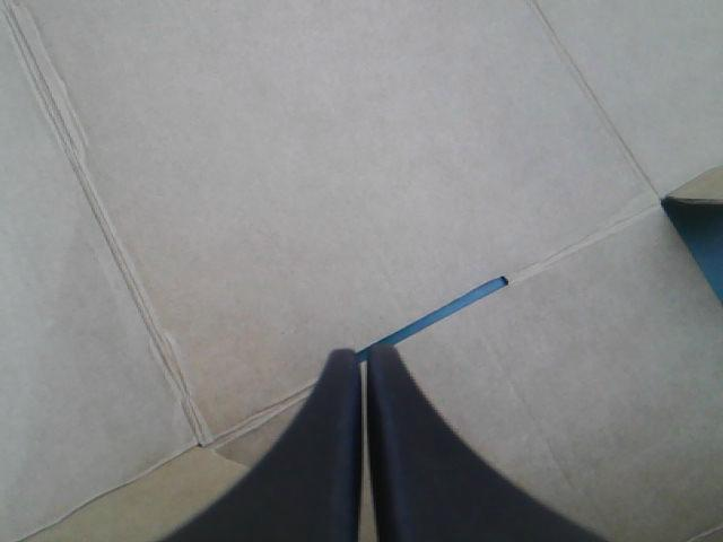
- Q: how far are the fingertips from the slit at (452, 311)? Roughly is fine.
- 3 inches
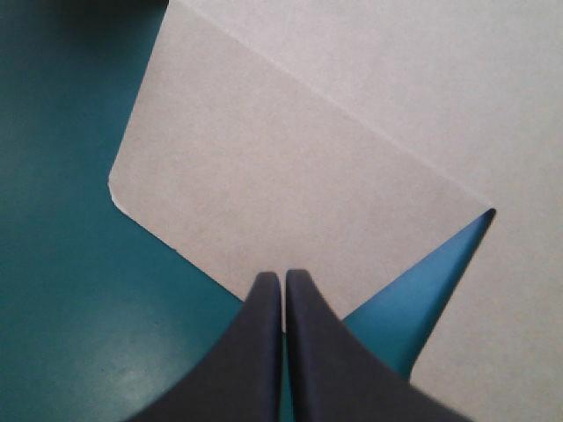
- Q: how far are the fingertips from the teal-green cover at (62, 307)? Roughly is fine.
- 5 inches
